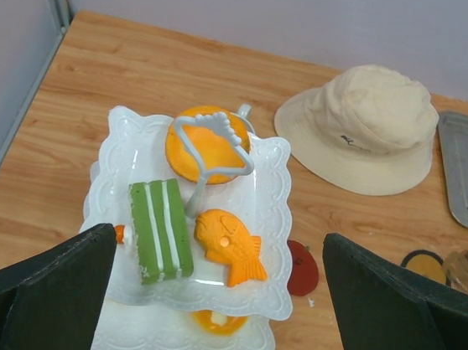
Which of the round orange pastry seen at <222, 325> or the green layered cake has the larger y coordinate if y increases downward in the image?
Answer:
The round orange pastry.
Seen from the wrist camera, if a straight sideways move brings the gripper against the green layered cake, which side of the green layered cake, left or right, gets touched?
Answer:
Right.
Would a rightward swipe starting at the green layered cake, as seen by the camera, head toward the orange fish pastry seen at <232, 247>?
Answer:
Yes.
